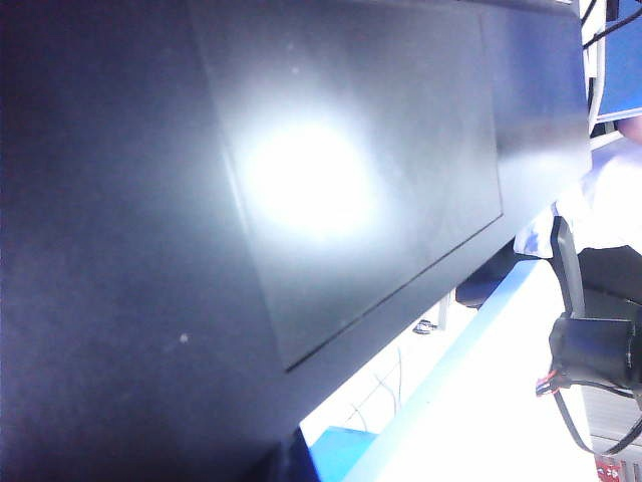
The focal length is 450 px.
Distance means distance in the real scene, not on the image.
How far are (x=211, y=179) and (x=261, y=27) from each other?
28 mm

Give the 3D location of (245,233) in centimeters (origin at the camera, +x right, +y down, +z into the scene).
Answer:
(-1.4, -0.1, 7.3)

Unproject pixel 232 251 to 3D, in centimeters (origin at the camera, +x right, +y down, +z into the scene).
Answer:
(-1.5, 0.1, 7.1)

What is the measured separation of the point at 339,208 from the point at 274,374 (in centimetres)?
3.4

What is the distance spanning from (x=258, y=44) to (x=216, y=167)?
0.023 metres

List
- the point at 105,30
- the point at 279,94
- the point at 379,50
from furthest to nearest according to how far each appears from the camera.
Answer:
the point at 379,50, the point at 279,94, the point at 105,30

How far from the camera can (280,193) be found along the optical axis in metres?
0.079

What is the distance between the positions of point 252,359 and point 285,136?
0.038 metres

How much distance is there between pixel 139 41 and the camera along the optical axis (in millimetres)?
61

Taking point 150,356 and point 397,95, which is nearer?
point 150,356

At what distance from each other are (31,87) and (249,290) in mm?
39

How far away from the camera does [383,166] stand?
0.102 m

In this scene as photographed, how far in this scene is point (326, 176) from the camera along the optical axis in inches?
3.44

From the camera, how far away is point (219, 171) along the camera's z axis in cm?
7.0

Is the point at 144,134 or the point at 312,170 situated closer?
the point at 144,134

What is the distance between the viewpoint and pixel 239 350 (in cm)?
7.2

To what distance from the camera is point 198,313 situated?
6.7 centimetres

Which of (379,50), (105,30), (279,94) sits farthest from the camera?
(379,50)

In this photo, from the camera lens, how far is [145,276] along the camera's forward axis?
6.1 centimetres

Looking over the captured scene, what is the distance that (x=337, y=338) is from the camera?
89 millimetres

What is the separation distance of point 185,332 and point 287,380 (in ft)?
0.074

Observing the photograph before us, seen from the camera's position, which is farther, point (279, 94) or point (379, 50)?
point (379, 50)

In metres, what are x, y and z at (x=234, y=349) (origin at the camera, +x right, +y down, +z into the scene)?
(-0.015, 0.017, 0.071)
